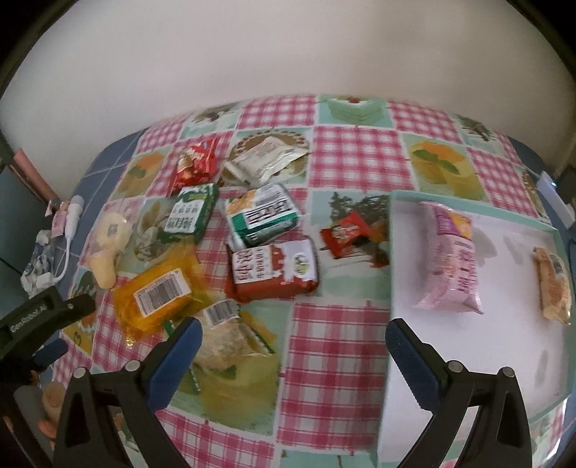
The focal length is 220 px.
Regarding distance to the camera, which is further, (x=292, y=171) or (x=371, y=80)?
(x=371, y=80)

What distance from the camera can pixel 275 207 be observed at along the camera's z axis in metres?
0.194

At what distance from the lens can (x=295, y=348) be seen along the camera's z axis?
16.2cm

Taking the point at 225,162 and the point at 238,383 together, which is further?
the point at 225,162

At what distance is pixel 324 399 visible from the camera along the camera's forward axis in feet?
0.460

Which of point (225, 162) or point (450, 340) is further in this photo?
point (225, 162)

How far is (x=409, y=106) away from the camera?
27.8 centimetres

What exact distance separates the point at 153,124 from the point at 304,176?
1.578 ft

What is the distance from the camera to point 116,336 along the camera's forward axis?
0.593 ft

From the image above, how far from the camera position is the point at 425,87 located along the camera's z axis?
0.264 m

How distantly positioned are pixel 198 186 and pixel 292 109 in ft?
0.651

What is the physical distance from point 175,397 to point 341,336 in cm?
15.9

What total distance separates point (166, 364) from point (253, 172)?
0.692ft

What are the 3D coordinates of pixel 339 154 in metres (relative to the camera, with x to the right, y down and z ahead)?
(0.059, -0.123, 0.251)

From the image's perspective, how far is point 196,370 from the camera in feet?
0.525

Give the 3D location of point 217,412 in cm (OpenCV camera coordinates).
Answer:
(-6.1, 13.2, 14.2)

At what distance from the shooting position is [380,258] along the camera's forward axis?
187 mm

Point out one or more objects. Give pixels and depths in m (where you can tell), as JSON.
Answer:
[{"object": "red-brown packet", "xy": [275, 275], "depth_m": 0.166}, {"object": "green-and-white packet", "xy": [263, 220], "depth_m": 0.188}, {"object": "pink snack packet", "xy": [452, 259], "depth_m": 0.136}, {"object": "orange biscuit packet", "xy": [553, 284]}, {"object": "white tray", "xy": [479, 360]}]
